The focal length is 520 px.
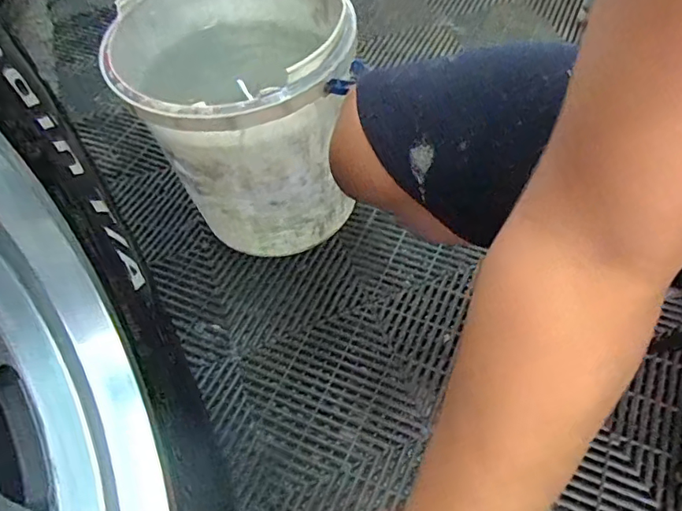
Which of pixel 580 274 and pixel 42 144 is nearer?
pixel 580 274

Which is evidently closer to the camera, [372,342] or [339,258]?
[372,342]

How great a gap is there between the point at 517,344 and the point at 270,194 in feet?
1.595

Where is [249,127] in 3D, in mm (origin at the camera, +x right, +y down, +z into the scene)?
(-98, -138, 586)

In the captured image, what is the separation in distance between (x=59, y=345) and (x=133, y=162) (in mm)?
578

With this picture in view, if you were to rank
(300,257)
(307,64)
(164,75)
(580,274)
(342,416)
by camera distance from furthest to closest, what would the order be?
(300,257), (164,75), (342,416), (307,64), (580,274)

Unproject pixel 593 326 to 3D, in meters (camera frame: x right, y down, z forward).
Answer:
(0.125, 0.035, 0.250)

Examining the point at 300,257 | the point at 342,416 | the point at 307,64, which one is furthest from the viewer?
the point at 300,257

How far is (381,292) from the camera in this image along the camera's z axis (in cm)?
76.7

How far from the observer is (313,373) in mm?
710

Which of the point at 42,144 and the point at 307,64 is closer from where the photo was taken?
the point at 42,144

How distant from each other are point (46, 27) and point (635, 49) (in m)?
1.423

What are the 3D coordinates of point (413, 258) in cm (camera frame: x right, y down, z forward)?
(11.3, 0.5, 79.7)

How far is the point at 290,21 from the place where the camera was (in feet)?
2.501

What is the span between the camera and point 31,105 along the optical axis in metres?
0.448

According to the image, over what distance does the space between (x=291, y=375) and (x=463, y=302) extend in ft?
0.862

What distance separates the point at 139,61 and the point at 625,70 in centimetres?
65.4

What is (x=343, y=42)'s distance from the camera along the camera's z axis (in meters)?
0.607

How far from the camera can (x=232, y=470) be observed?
638 millimetres

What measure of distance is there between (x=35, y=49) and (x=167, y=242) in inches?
28.90

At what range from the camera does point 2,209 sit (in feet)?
1.403

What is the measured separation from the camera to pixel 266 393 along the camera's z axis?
2.289 ft

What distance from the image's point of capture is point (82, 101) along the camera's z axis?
1104 mm
